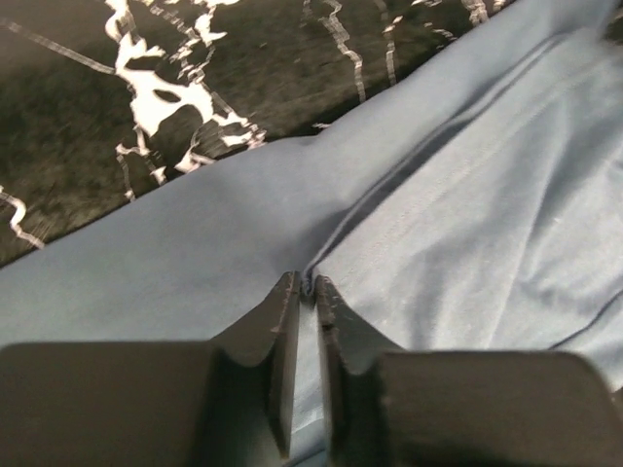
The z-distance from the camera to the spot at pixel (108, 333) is 6 inches.
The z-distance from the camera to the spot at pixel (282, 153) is 6 inches.
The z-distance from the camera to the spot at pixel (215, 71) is 6 inches.
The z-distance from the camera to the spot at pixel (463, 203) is 7 inches.
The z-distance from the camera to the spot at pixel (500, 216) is 8 inches.
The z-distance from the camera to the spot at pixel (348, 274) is 7 inches.
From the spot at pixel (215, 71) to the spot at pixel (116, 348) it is 5 inches.
